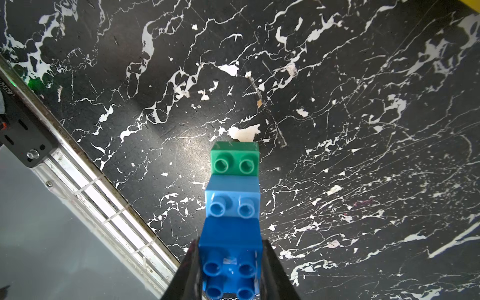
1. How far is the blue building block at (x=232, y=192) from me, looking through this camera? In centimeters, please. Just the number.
9.7
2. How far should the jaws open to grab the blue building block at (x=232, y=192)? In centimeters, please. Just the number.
3.2
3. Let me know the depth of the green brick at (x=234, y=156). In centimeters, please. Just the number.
11.3
